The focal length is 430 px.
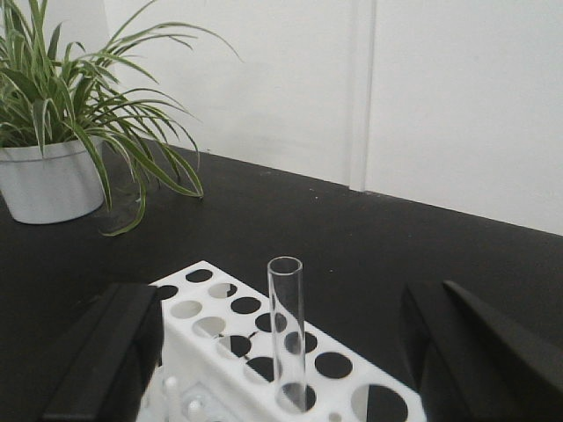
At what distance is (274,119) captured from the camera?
2.928ft

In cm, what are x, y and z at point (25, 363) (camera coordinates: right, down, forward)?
(-23.8, 15.2, 40.6)

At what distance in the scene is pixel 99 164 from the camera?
0.54 m

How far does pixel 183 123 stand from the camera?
1076 millimetres

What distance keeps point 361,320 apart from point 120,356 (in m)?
0.41

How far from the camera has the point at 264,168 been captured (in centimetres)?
93.3

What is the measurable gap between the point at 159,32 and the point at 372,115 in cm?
57.5

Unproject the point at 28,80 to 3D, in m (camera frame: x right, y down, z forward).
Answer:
(-0.339, -0.161, 0.585)

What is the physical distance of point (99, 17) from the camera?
1.11 m

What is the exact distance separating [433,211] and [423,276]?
0.681 ft

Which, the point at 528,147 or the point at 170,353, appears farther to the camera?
the point at 528,147

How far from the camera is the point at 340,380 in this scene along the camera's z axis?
10.36 inches

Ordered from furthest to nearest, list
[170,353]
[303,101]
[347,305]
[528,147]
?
[303,101] → [528,147] → [347,305] → [170,353]

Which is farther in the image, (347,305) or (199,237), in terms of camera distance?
(199,237)

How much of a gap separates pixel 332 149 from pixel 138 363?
29.71 inches

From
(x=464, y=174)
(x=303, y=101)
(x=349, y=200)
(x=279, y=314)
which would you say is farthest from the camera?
(x=303, y=101)

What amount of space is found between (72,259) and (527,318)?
55.2 cm

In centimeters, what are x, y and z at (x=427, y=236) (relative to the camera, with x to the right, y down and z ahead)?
(21.1, 5.4, 63.3)

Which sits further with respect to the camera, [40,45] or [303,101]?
[303,101]

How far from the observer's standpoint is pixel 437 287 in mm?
105

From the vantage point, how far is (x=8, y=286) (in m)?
0.53

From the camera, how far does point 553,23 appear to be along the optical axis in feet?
1.83

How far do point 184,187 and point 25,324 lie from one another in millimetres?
414
